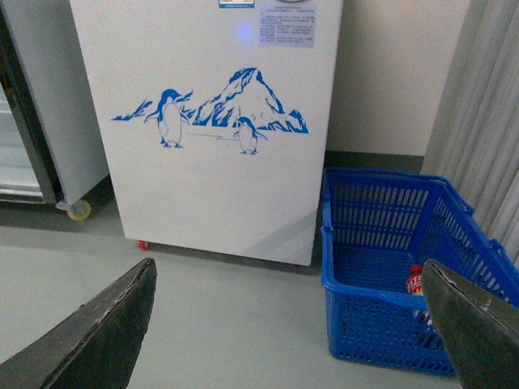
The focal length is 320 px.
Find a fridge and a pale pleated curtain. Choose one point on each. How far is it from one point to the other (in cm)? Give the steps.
Fridge: pixel (218, 161), depth ≈ 71.7 cm
Pale pleated curtain: pixel (487, 104), depth ≈ 74.8 cm
Difference across the image ≈ 64.0 cm
Depth difference = 74.8 − 71.7 = 3.1 cm
Distance = √(difference across the image² + depth difference²) = √(64.0² + 3.1²) = 64.1 cm
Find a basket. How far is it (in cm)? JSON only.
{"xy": [381, 324], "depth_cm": 57.5}
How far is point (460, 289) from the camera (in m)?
0.083
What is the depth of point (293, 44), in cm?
57.5
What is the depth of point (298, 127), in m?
0.648
